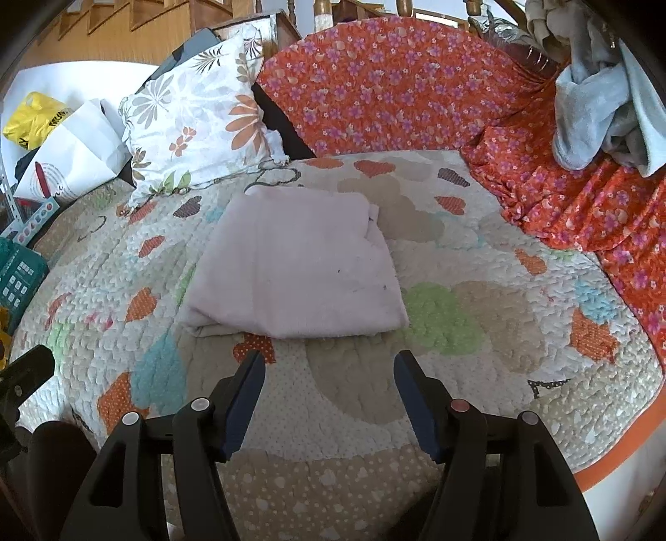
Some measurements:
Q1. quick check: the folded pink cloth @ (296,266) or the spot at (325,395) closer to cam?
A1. The spot at (325,395)

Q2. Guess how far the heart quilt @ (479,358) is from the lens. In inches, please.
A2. 8.0 in

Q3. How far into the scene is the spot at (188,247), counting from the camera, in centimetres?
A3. 36.1 cm

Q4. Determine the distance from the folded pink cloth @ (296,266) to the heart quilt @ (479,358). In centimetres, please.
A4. 19.6 cm

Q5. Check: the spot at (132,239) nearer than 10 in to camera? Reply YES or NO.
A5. NO

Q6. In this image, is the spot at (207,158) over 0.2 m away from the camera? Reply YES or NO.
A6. YES

